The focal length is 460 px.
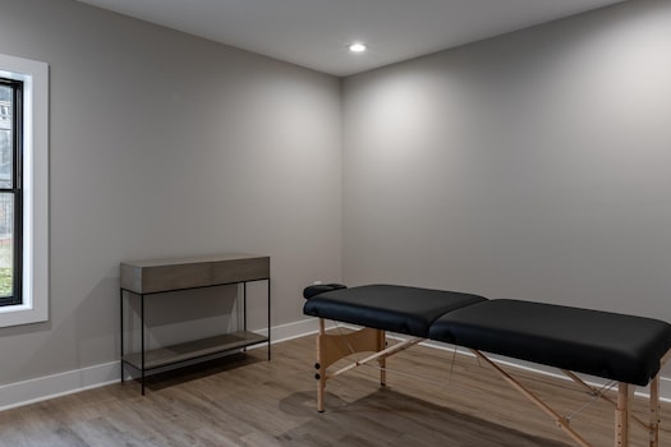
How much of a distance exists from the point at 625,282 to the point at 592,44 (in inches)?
63.0

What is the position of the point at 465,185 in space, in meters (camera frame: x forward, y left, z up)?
(3.76, -1.06, 0.31)

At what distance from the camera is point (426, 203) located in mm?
4025

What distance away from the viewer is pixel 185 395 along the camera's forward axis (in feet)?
9.76

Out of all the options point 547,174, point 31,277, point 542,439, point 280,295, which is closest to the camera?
point 542,439

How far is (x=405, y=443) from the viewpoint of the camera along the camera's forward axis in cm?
235

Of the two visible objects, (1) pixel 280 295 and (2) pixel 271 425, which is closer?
(2) pixel 271 425

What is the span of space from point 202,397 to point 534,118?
2987mm

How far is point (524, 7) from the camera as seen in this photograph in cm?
302

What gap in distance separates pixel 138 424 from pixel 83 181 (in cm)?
156

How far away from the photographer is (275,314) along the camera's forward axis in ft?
13.8

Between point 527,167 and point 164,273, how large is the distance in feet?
8.76

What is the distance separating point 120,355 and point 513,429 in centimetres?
253

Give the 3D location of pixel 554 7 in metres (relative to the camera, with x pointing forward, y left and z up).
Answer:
(3.02, -1.44, 1.43)

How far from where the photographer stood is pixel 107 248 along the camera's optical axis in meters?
3.15

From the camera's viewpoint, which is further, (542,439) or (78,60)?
(78,60)

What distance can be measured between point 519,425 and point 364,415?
84 cm

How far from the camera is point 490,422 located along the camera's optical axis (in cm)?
259

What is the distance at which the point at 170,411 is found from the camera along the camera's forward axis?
272 cm

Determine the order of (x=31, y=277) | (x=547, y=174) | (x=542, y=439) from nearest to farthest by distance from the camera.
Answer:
(x=542, y=439)
(x=31, y=277)
(x=547, y=174)

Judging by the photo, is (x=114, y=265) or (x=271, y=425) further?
(x=114, y=265)

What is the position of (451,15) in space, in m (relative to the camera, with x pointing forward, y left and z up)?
(3.17, -0.80, 1.44)

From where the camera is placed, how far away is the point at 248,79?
155 inches
